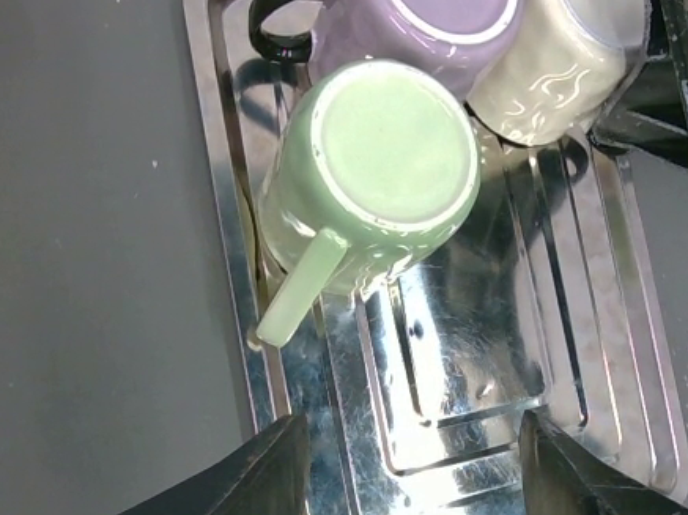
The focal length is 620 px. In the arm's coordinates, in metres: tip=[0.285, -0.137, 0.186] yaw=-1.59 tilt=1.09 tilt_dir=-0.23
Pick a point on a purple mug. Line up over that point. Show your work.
Purple mug: at (424, 11)
Spot straight below the gripper: (288, 447)
Gap right in the picture ≈ 0.035 m
Gap up in the picture ≈ 0.180 m
Picture right, in the arm's axes = (cos(yaw), sin(yaw)) = (cos(-1.59), sin(-1.59)) = (-0.019, -1.000)
Picture up, in the arm's axes = (-sin(yaw), cos(yaw)) = (1.000, -0.019)
Move = gap right × picture right + gap up × picture up = 0.035 × (-0.019, -1.000) + 0.180 × (1.000, -0.019) = (0.179, -0.038) m
New position = tip + move = (0.285, -0.137) + (0.179, -0.038) = (0.464, -0.175) m
Length of the move = √(0.179² + (-0.038)²) = 0.183 m
Lined up before the move (within 0.02 m)? 0.183 ≥ 0.02, so no
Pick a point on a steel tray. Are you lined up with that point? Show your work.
Steel tray: at (636, 444)
Spot straight below the gripper: (288, 447)
Gap right in the picture ≈ 0.216 m
Gap up in the picture ≈ 0.002 m
Picture right, in the arm's axes = (cos(yaw), sin(yaw)) = (cos(-1.59), sin(-1.59)) = (-0.019, -1.000)
Picture up, in the arm's axes = (-sin(yaw), cos(yaw)) = (1.000, -0.019)
Move = gap right × picture right + gap up × picture up = 0.216 × (-0.019, -1.000) + 0.002 × (1.000, -0.019) = (-0.002, -0.216) m
New position = tip + move = (0.285, -0.137) + (-0.002, -0.216) = (0.283, -0.353) m
Length of the move = √((-0.002)² + (-0.216)²) = 0.216 m
Lined up (within 0.02 m)? 0.216 ≥ 0.02, so no
